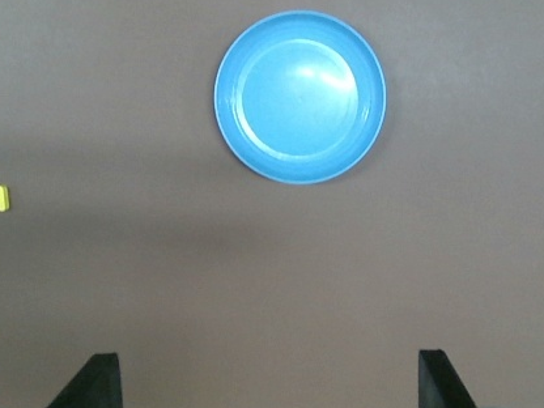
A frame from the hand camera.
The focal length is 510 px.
Distance, the point at [224, 366] to the point at [349, 395], in millimeters?
169 mm.
Tell which is farther away: the point at [224, 366] or the point at [432, 42].
The point at [224, 366].
The point at [124, 390] and the point at [432, 42]: distance, in millimeters?
594 mm.
Looking at this photo, what's the depth of the point at [349, 395], in millimeters?
675 mm.
